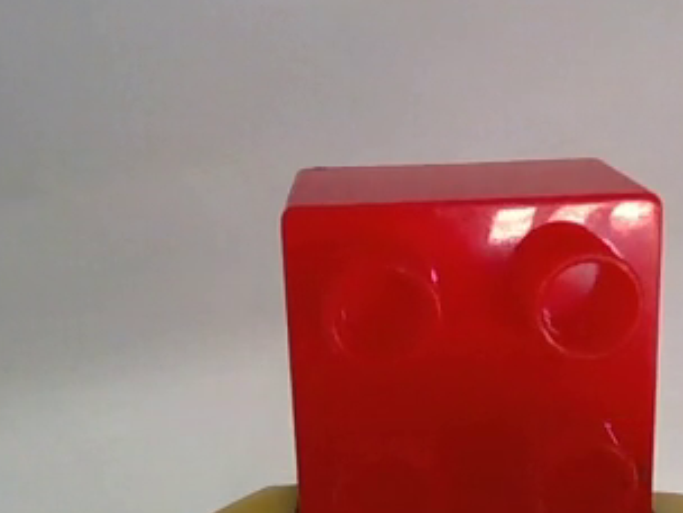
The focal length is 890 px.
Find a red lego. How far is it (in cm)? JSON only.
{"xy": [475, 300], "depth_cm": 7.6}
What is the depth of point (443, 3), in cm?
23.9
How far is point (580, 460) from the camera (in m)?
0.079
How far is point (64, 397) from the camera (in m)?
0.208
